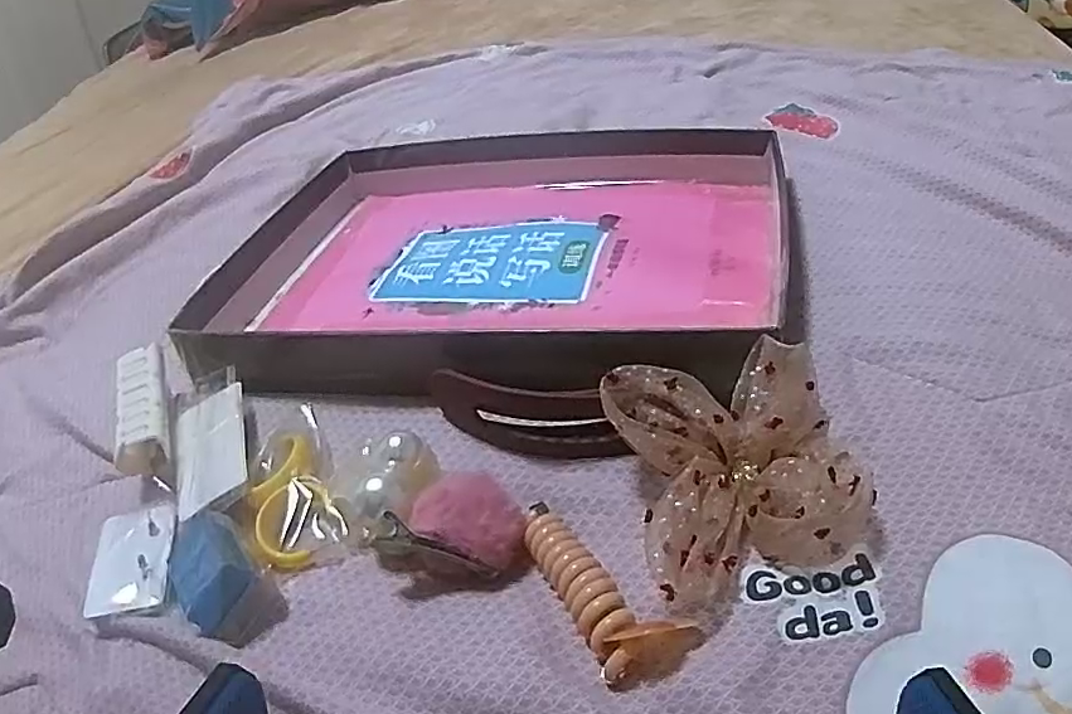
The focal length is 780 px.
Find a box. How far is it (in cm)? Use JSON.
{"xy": [523, 261], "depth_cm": 41.8}
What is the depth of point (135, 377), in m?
0.337
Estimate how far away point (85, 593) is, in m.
0.288
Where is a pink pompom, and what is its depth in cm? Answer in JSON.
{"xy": [466, 511], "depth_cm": 26.7}
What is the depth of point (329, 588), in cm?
27.8
